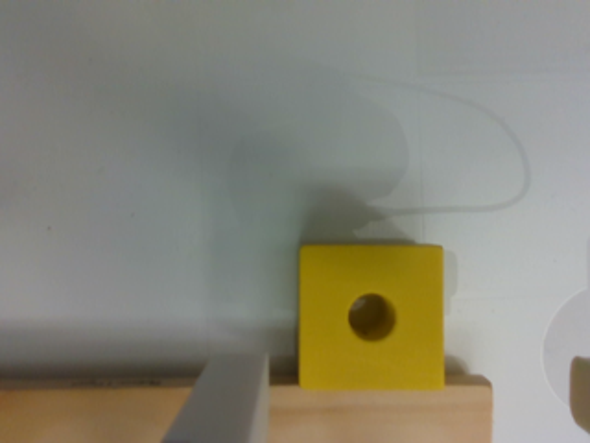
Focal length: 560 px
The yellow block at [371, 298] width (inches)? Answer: Looks like 1.9 inches.
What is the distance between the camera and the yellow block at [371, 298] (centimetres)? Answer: Depth: 21.5 centimetres.
